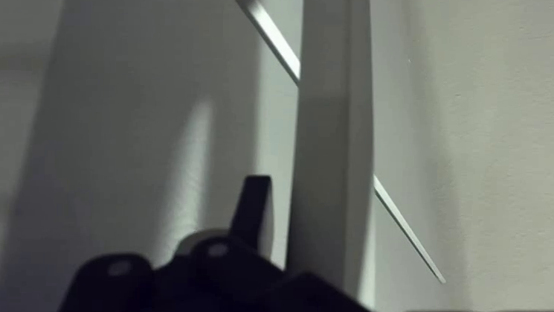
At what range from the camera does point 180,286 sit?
115 mm

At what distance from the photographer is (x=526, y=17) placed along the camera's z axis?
101.6 centimetres

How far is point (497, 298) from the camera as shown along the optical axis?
0.824 meters

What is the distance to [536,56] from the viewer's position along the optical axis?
973 mm

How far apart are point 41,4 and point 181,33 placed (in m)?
0.063

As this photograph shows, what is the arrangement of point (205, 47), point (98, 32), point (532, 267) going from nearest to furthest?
1. point (98, 32)
2. point (205, 47)
3. point (532, 267)

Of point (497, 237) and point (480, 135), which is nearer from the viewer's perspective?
point (497, 237)

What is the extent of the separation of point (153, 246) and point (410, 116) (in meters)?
0.823

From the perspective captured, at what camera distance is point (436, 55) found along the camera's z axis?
1.060 metres

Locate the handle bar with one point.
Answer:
[329, 115]

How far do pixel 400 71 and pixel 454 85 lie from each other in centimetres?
13.9

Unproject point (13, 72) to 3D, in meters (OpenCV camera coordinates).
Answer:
(-0.071, -0.023, 0.154)

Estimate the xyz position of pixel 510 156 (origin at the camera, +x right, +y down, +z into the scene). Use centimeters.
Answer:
(40.3, 0.0, 91.2)

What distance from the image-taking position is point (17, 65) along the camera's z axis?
155mm

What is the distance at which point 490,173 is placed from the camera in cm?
91.4

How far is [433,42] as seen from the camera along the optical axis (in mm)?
1078

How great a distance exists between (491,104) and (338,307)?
3.165ft
